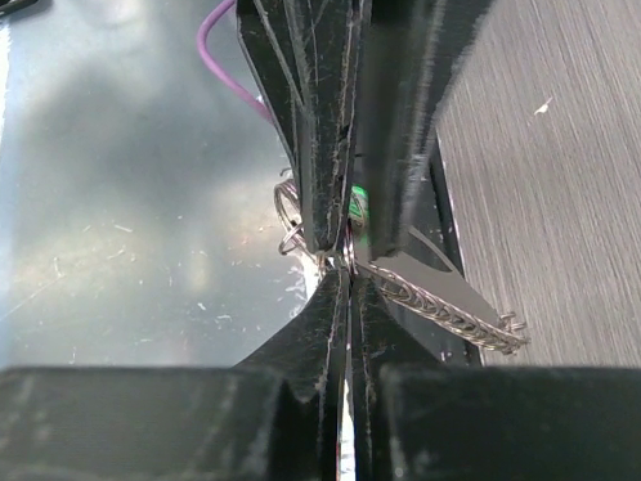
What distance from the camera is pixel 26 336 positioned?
517mm

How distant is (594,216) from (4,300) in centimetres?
57.1

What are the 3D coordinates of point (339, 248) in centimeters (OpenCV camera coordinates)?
(0.5, 0.2, 13.9)

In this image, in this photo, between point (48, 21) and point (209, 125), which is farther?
point (48, 21)

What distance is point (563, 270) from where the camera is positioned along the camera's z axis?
1.336ft

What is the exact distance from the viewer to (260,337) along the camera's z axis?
0.456 meters

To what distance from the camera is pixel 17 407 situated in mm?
34

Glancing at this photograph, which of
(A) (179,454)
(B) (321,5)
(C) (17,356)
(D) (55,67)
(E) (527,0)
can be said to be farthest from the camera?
(D) (55,67)

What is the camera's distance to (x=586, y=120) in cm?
43.2

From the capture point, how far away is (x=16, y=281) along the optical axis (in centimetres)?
53.6

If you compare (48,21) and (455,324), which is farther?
(48,21)

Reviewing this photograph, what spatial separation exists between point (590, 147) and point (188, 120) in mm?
394

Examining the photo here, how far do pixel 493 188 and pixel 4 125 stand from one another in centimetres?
54.4

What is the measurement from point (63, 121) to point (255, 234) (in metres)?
0.273

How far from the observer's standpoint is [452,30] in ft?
0.355

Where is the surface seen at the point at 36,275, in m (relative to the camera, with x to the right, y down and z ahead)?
(-0.287, 0.035, 0.532)

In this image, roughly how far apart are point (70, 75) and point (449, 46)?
592 mm

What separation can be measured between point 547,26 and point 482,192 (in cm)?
18.2

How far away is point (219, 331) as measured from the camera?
46.8cm

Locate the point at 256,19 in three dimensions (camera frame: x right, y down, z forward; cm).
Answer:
(-1.9, -6.7, 15.1)

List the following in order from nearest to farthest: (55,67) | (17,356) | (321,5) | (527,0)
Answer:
(321,5), (527,0), (17,356), (55,67)

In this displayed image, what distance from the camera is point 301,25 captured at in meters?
0.105
